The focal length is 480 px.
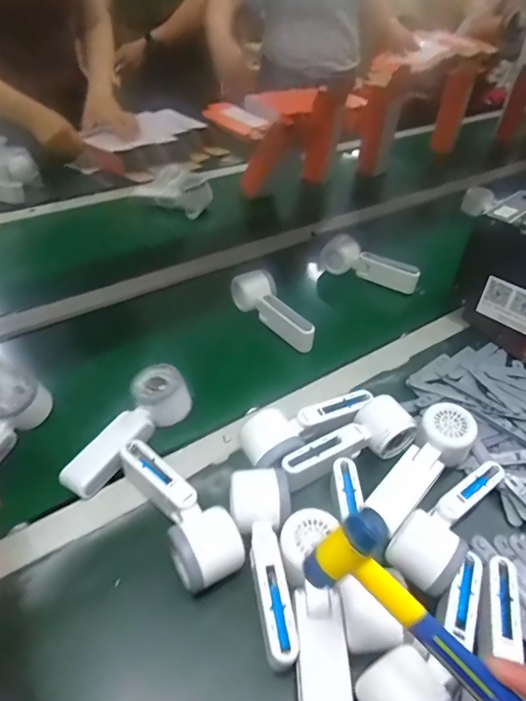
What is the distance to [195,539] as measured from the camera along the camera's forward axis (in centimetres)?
42.1

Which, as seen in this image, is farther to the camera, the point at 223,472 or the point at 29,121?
the point at 29,121

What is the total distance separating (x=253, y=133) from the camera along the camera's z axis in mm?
1267

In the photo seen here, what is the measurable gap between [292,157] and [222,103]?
1.802 feet

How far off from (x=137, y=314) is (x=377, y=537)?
4.212ft

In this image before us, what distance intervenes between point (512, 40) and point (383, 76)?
598 mm

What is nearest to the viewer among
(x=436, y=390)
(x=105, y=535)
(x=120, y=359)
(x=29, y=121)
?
(x=105, y=535)

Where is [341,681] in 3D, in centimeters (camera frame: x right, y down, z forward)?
(6.0, 25.2, 36.2)

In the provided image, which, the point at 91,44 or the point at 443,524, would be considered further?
the point at 91,44

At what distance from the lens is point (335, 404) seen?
54.2cm

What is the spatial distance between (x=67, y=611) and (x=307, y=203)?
101.5cm

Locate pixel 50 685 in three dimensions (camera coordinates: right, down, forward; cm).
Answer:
(-16.6, 26.2, 37.1)

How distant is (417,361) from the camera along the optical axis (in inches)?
26.04

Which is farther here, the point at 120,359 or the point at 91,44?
the point at 120,359

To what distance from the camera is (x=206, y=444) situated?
55.0cm

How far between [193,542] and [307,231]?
2.200ft

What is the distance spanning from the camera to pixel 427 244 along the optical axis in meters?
1.071

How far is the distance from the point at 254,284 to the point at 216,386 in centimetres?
16.9

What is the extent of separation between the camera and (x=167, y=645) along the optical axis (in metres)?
0.402

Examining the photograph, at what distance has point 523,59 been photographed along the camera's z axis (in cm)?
157.1

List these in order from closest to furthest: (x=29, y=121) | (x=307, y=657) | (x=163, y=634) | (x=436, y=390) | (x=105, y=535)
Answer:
1. (x=307, y=657)
2. (x=163, y=634)
3. (x=105, y=535)
4. (x=436, y=390)
5. (x=29, y=121)

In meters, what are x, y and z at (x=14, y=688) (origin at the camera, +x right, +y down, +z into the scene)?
(-0.190, 0.259, 0.364)

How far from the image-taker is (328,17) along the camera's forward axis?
1.455 meters
